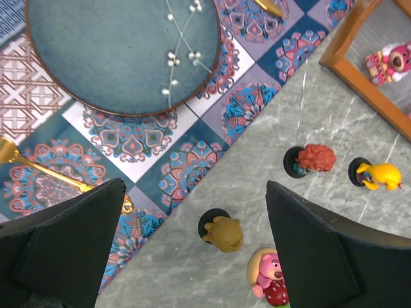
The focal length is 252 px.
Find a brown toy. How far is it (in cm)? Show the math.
Pixel: (223, 232)
Edges: (213, 244), (229, 216)
Span in the image = √((229 - 213)² + (244 - 216)²) = 32 px
Real span ≈ 3.9 cm
Distance from the camera = focal length × real span / span in the image = 252 × 3.9 / 32 = 30.7 cm
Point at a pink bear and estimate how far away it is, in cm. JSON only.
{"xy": [269, 280], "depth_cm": 30.9}
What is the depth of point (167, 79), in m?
0.306
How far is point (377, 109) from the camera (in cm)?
38.4
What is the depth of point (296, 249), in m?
0.099
